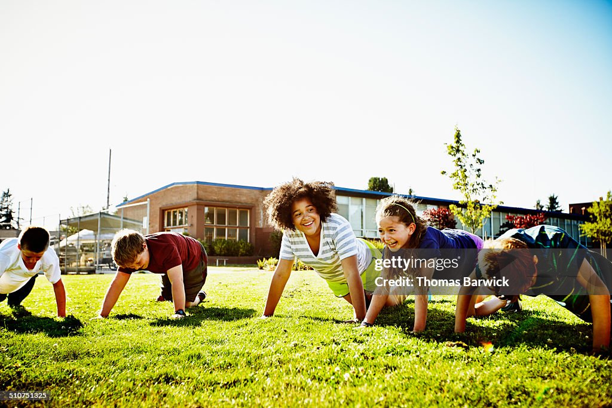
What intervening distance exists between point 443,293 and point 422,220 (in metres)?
2.48

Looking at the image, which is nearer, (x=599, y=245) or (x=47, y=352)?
(x=47, y=352)

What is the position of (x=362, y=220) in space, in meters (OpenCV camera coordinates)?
(3.81, 1.13, 28.14)

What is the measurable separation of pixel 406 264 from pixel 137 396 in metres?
2.53

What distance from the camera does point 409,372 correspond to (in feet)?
8.54

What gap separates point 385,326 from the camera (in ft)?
13.3

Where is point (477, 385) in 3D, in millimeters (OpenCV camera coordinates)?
(965, 1020, 2342)

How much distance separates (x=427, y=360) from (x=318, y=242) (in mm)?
2129

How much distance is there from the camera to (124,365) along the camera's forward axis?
289 cm

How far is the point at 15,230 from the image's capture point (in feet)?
66.6

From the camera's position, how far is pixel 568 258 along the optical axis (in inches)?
117

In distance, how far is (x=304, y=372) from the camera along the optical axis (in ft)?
8.84

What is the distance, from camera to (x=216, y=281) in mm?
10922

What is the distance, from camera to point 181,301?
16.5 ft

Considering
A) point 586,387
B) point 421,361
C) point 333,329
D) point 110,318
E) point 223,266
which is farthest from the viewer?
point 223,266

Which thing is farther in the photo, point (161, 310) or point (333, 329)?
point (161, 310)

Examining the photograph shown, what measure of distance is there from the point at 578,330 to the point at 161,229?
95.2 feet

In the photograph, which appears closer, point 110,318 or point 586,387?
point 586,387

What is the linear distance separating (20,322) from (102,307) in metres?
0.83

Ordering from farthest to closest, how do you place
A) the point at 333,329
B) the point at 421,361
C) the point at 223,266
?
the point at 223,266, the point at 333,329, the point at 421,361

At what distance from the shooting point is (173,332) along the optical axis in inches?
155

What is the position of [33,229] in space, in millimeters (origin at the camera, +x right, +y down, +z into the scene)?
(-3189, 294, 4887)

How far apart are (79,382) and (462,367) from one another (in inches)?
94.5
